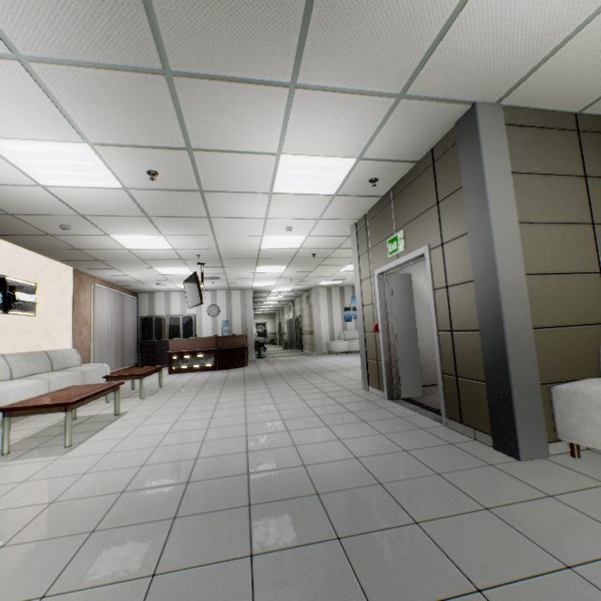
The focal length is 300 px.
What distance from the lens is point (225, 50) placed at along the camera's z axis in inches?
86.9

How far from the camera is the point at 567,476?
2.27 m

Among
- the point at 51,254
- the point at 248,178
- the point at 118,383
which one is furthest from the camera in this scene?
the point at 51,254

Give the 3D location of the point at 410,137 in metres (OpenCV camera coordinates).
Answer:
(1.24, -1.83, 3.37)

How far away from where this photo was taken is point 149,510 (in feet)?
7.05

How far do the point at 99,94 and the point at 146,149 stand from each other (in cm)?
78

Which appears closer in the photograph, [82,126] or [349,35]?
[349,35]

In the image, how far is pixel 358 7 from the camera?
196 cm

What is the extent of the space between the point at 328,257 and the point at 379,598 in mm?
7947

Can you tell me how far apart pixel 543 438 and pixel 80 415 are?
6.41 meters

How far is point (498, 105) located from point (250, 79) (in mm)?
2380

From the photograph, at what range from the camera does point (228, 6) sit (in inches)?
75.3

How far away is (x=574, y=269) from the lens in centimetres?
292

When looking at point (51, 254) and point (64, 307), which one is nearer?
point (51, 254)

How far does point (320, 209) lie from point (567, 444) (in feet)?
14.3

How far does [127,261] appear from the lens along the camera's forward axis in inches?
311

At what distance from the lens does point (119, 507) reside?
2207mm

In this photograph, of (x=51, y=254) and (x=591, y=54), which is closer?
(x=591, y=54)

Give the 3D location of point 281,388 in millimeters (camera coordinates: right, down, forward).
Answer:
(-417, 1902, 6508)

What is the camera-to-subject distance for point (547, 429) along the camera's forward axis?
2.66 metres

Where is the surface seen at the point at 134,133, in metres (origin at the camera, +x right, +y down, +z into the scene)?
(-1.68, -1.69, 3.04)

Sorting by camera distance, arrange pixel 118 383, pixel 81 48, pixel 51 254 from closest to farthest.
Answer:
pixel 81 48 → pixel 118 383 → pixel 51 254

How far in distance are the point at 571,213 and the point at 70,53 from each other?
14.8 feet
